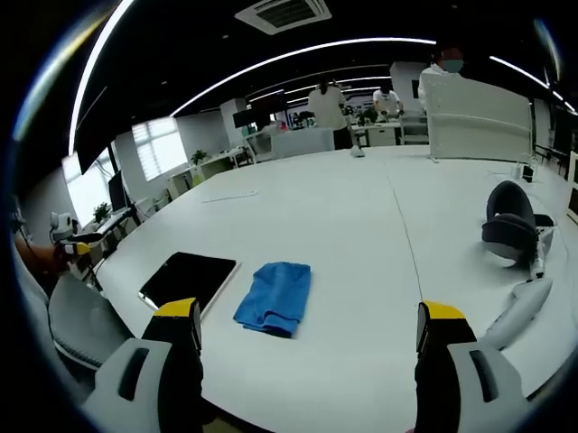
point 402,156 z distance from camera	72.6 centimeters
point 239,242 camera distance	40.3 centimeters
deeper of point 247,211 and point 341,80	point 341,80
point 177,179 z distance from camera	440.7 centimeters
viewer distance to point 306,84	503.8 centimeters
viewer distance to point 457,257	21.7 centimeters
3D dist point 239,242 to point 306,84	642.8 centimeters
